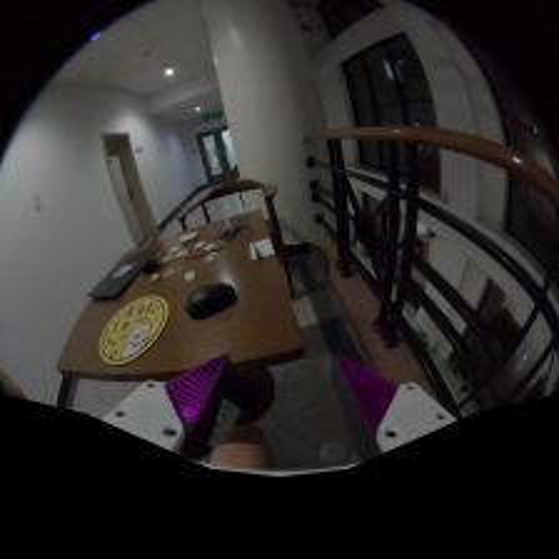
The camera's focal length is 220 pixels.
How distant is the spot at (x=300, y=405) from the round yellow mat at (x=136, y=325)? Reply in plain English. It comes to 0.86 m.
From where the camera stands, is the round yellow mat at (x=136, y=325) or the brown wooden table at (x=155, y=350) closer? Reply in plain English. The brown wooden table is closest.
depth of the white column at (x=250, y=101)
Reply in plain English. The camera is 1.22 m from the white column at (x=250, y=101).
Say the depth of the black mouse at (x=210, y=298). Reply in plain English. 0.41 m.
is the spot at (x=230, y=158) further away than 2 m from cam Yes
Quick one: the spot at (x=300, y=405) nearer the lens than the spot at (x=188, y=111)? Yes
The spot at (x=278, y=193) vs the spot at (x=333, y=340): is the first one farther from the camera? Yes
